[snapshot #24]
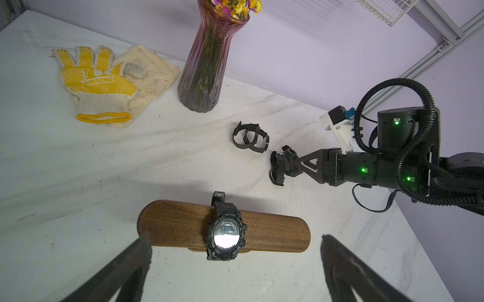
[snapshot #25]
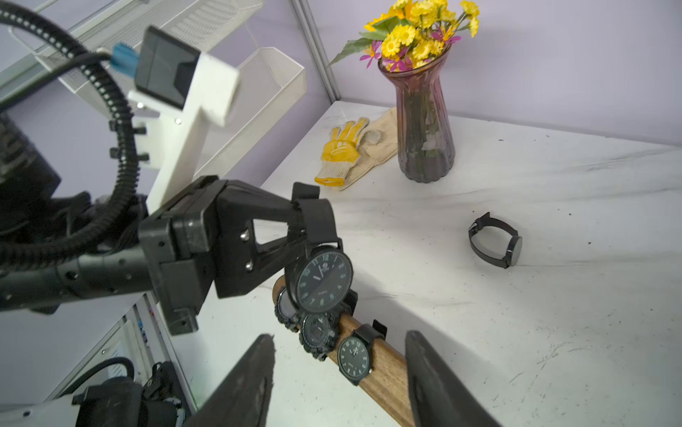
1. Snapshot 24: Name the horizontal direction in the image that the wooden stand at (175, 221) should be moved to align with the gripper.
right
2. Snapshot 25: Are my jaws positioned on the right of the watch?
nope
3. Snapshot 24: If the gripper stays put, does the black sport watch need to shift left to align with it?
nope
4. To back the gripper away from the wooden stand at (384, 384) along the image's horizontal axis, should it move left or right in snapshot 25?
left
